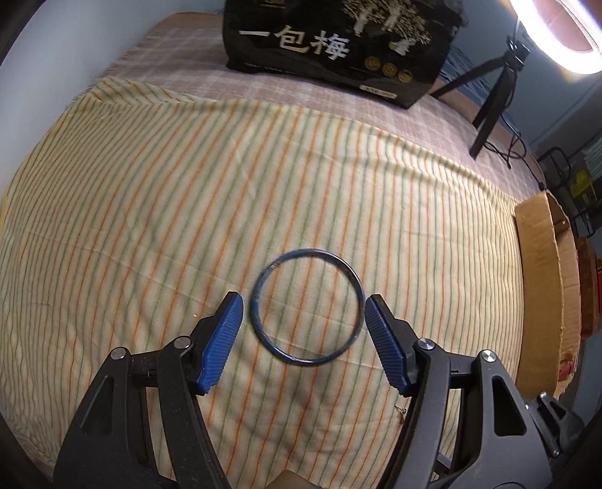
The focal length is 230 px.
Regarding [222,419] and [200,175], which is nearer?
[222,419]

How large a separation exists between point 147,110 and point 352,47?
20.7 cm

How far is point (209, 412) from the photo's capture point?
10.2 cm

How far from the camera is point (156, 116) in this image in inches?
5.92

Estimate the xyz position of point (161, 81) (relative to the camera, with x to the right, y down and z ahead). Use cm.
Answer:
(-15.0, -17.3, 17.0)

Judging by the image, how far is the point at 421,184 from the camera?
0.187 metres

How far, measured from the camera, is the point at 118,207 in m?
0.123

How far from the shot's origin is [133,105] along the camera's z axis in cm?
14.9

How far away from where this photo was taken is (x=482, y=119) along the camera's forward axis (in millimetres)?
266

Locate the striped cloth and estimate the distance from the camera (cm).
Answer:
[187, 187], 13.9 cm

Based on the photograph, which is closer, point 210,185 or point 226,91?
point 210,185

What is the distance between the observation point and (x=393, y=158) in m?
0.188

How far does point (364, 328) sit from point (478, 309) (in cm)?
12.4

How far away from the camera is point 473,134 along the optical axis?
0.270m

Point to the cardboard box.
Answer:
[539,271]

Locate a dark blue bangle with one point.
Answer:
(307,307)

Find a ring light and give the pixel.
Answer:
[557, 33]

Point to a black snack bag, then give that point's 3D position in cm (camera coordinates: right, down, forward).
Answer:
[339,48], at (3.9, -19.7, 17.1)

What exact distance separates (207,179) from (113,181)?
0.257ft

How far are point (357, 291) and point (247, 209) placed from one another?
8.8cm

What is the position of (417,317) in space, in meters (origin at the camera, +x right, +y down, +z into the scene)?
(0.084, 0.053, 0.147)

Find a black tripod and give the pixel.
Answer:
(490, 97)
